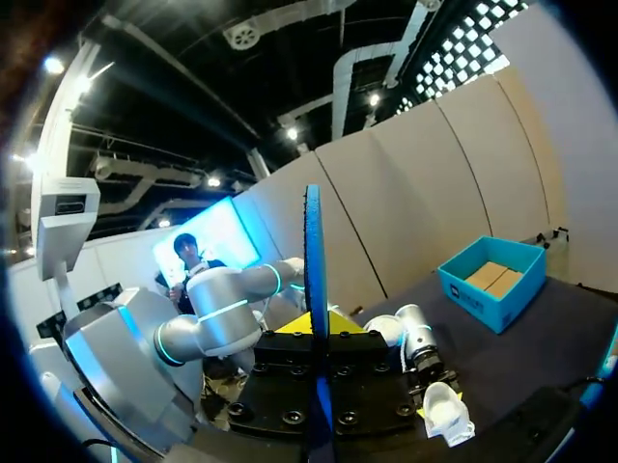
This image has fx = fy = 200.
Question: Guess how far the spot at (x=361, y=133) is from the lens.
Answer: 185.0 cm.

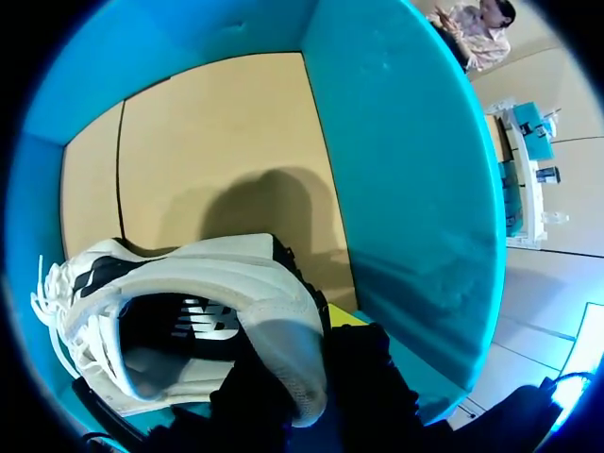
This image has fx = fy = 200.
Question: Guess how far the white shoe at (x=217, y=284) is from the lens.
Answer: 7.4 cm.

